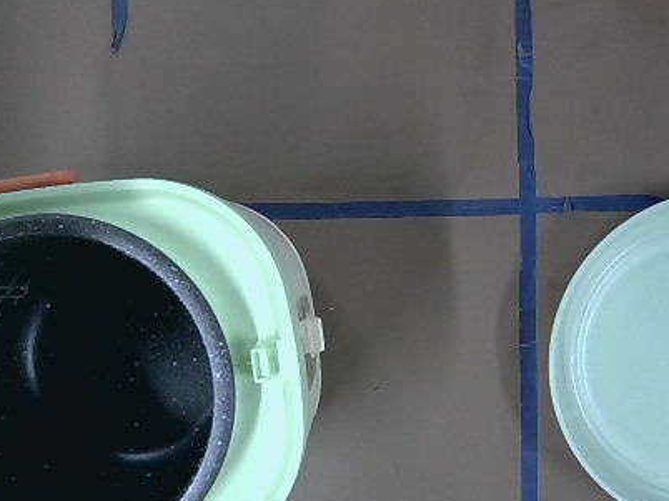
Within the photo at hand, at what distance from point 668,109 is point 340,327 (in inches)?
9.44

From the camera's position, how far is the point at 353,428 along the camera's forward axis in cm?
47.5

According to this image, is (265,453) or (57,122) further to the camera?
(57,122)

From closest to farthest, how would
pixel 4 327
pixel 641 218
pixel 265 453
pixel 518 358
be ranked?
pixel 265 453
pixel 4 327
pixel 641 218
pixel 518 358

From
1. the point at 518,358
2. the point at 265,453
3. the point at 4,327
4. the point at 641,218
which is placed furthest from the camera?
the point at 518,358

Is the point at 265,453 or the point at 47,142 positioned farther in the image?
the point at 47,142

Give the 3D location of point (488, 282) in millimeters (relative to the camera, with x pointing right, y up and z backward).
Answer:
(94, -19, -467)

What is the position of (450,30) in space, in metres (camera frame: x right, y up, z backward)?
(0.070, 0.133, -0.466)

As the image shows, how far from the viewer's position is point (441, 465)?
0.471 meters

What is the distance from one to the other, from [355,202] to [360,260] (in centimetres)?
3.6

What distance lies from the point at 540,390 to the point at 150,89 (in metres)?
0.302

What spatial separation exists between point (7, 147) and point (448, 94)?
0.272m

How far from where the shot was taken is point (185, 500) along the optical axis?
0.971 feet

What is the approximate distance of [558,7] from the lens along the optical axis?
1.509 ft

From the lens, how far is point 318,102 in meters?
0.472

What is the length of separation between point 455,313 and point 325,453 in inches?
4.67

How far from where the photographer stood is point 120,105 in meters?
0.482

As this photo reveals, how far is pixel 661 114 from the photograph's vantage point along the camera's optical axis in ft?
1.497

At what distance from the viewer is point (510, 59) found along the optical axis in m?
0.463

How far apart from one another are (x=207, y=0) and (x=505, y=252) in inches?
9.34

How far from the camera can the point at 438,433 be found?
1.546 feet

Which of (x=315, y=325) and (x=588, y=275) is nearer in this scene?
(x=315, y=325)

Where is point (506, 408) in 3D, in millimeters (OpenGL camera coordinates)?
(106, -98, -468)
